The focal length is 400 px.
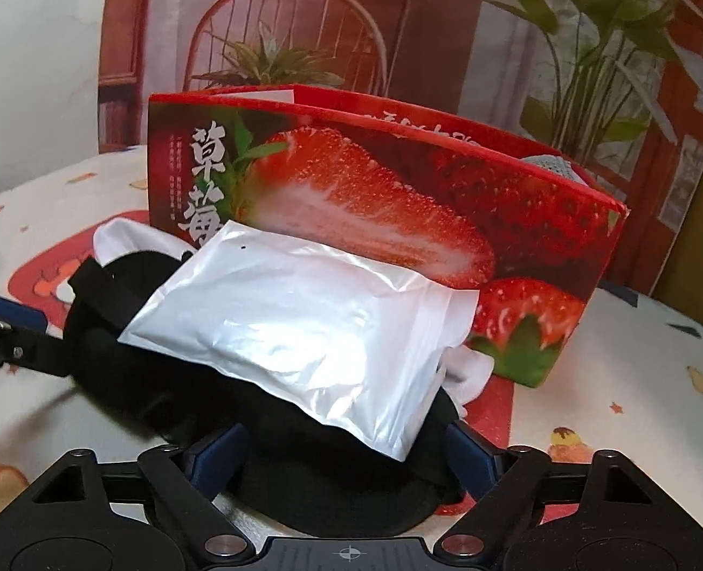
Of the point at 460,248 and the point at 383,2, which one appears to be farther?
the point at 383,2

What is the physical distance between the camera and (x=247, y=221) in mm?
250

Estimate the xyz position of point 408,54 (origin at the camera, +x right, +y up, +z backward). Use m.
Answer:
(0.084, 0.347, -0.526)

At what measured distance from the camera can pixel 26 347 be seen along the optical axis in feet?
0.432

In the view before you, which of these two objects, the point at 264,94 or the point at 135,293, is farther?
the point at 264,94

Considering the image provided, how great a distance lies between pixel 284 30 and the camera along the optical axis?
1.869ft

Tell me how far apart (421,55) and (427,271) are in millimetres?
452

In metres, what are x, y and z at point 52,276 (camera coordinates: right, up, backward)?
(-0.232, 0.014, -0.251)

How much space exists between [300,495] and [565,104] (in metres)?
0.573

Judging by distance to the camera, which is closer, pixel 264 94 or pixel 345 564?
pixel 345 564

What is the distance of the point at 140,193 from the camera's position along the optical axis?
41.1cm

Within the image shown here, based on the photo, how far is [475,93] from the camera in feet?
1.705

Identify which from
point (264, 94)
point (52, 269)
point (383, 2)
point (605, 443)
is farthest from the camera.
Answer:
point (383, 2)

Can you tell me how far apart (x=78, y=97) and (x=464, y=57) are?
101.9 cm

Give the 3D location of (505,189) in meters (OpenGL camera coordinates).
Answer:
(0.077, 0.049, -0.188)

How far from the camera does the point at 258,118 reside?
0.710ft

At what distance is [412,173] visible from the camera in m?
0.202

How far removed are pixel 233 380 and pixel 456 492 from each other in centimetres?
10.3

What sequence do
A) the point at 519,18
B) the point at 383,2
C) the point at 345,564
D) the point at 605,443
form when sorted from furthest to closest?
the point at 383,2 → the point at 519,18 → the point at 605,443 → the point at 345,564

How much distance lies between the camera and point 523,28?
1.462ft

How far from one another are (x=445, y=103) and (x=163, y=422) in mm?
554

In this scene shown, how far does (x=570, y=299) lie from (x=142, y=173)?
20.06 inches

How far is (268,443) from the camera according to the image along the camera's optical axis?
14.4 centimetres
